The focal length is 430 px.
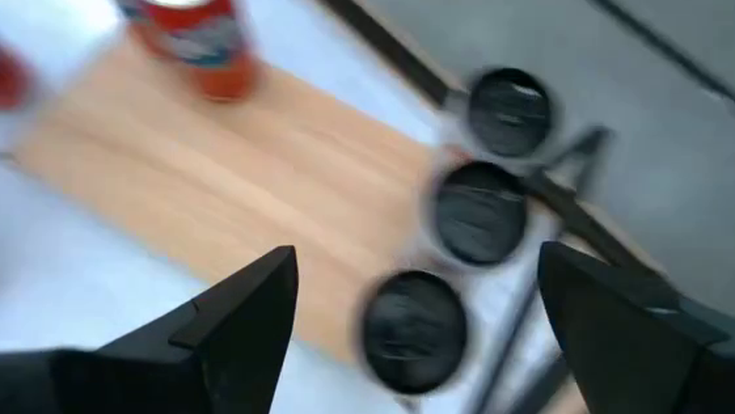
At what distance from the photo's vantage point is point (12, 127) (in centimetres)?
41.8

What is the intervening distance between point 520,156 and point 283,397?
11.08 inches

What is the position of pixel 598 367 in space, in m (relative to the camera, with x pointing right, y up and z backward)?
(0.046, -0.032, -0.084)

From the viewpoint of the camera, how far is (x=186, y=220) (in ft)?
1.176

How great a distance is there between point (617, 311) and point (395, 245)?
0.931ft

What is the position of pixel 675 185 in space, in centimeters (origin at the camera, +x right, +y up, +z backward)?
(104.4, 7.3, -141.5)

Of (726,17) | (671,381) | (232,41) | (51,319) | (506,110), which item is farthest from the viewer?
(726,17)

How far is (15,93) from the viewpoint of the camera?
1.349 feet

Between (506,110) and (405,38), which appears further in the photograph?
(405,38)

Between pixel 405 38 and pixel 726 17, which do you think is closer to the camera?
pixel 405 38

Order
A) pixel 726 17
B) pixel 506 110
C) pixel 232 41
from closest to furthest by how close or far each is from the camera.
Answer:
pixel 506 110 → pixel 232 41 → pixel 726 17

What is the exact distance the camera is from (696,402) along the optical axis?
62 mm

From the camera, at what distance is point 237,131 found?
1.249 feet

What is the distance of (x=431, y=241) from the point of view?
205mm

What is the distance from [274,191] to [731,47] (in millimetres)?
2031

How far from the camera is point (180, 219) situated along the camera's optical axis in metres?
0.358

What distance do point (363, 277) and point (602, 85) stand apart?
151.8 cm

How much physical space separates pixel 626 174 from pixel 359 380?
1.386 m

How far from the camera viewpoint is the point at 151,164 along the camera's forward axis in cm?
36.9

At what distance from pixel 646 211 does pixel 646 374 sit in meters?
1.570

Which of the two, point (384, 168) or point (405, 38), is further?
point (405, 38)

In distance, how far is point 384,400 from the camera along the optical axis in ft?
1.207

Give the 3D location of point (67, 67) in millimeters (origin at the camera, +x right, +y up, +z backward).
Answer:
(-310, 145, -440)
